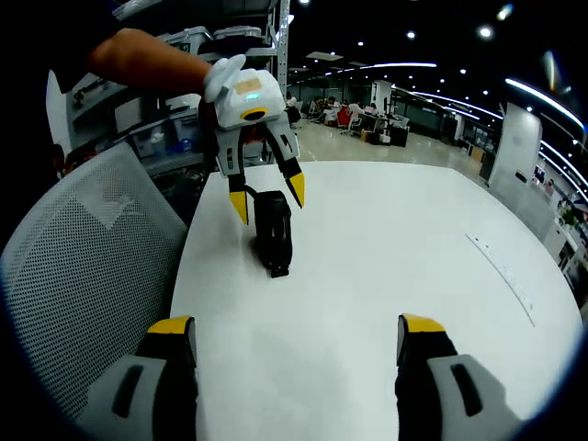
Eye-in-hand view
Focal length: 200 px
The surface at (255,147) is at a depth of 1007 millimetres.
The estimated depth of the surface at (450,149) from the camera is 4311 millimetres.
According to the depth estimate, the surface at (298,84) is 4837 millimetres from the camera.
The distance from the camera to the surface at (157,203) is 267 millimetres.
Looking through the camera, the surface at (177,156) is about 941 millimetres away.
